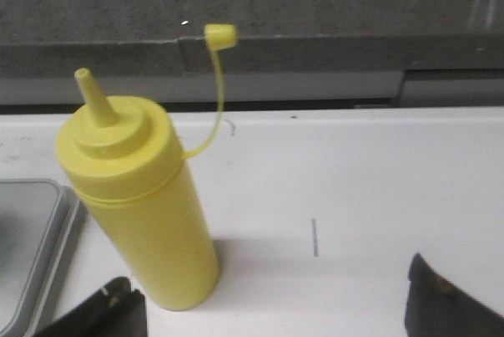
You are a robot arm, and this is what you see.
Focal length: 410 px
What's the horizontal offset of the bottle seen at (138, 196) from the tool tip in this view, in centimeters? From here, 6.8 centimeters to the left.
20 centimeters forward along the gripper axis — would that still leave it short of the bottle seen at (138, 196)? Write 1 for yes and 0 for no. 0
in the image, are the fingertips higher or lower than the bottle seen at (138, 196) The fingertips are lower in the image.
